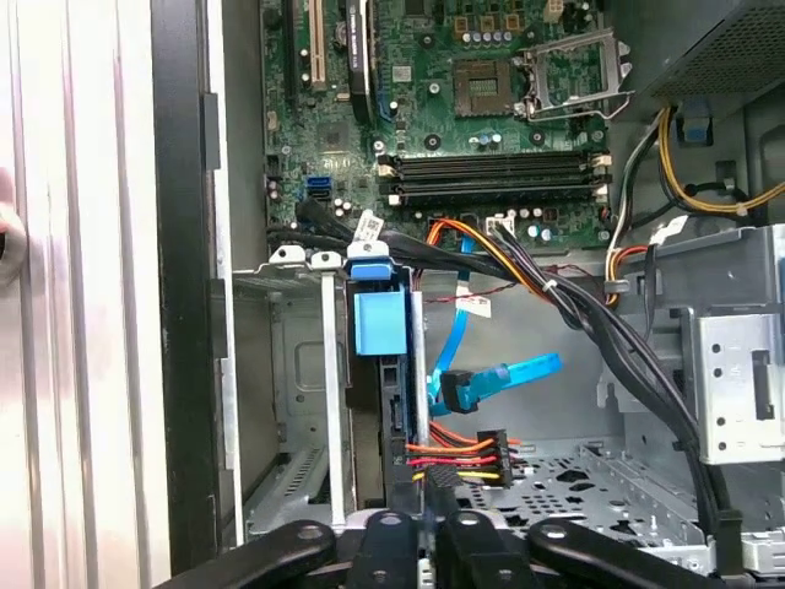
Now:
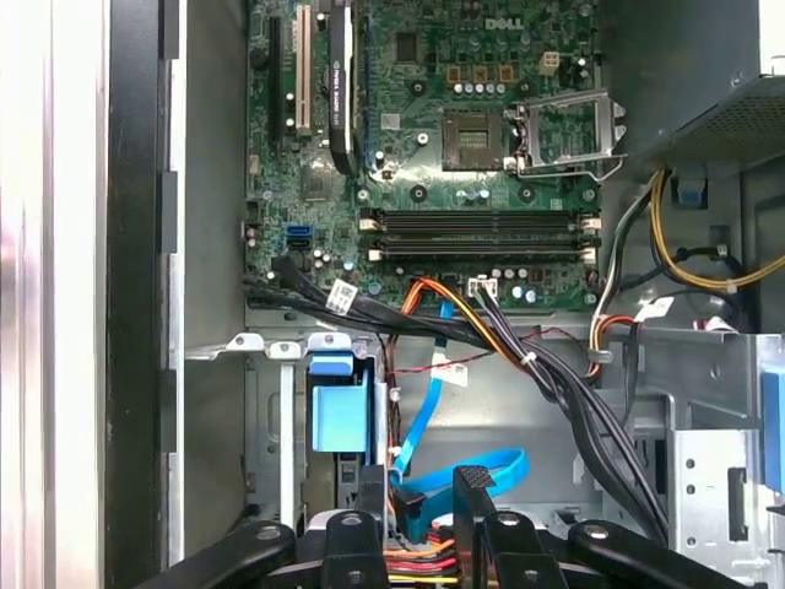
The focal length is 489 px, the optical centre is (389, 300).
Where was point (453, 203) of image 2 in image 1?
[466, 149]
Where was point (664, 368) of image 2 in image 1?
[681, 285]
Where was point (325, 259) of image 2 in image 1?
[345, 208]
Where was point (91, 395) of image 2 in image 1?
[121, 355]
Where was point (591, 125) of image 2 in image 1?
[597, 69]
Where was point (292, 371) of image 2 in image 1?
[333, 281]
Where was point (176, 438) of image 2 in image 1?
[227, 344]
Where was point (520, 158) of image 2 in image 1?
[529, 103]
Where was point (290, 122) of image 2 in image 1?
[305, 77]
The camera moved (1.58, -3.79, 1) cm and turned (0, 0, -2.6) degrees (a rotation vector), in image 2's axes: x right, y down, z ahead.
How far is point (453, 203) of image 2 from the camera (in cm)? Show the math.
Same point in image 1: (466, 149)
Lens distortion: small
With the camera's turn undone = (466, 149) rotated by (0, 0, 2.6) degrees = (473, 153)
Disparity in y = 153 - 203 = -50 px
Pixels from centre = 153 - 300 = -147 px
Depth = (focal length · move down - pixels from centre · move ahead) / disparity = (489 · (-3.79) - (-147) · 1) / (-50) = (-1853.31 - (-147)) / (-50) = -1706.31 / (-50) = 34.1 cm
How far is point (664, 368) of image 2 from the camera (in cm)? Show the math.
Same point in image 1: (681, 285)
Lens distortion: small
With the camera's turn undone = (681, 285) rotated by (0, 0, 2.6) degrees = (681, 298)
Disparity in y = 298 - 368 = -70 px
Pixels from centre = 298 - 300 = -2 px
Depth = (focal length · move down - pixels from centre · move ahead) / disparity = (489 · (-3.79) - (-2) · 1) / (-70) = (-1853.31 - (-2)) / (-70) = -1851.31 / (-70) = 26.4 cm
